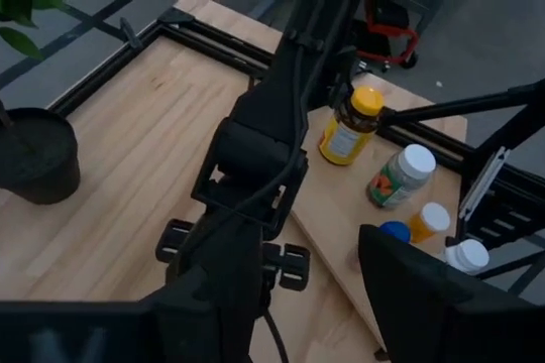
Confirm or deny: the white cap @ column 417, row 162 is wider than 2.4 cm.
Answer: yes
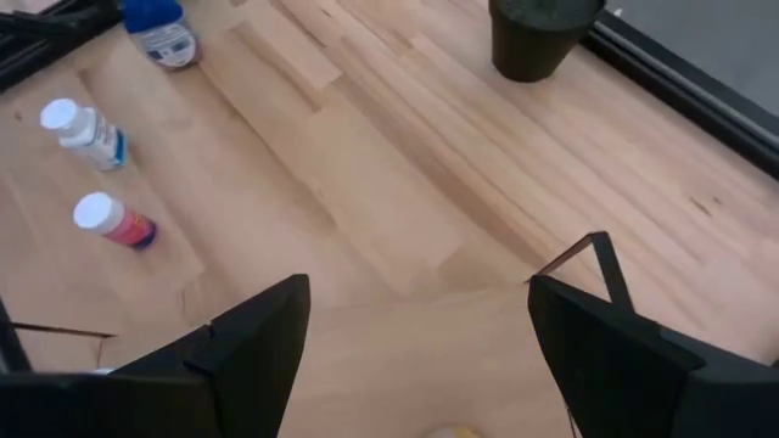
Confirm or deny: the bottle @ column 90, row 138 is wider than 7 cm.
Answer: no
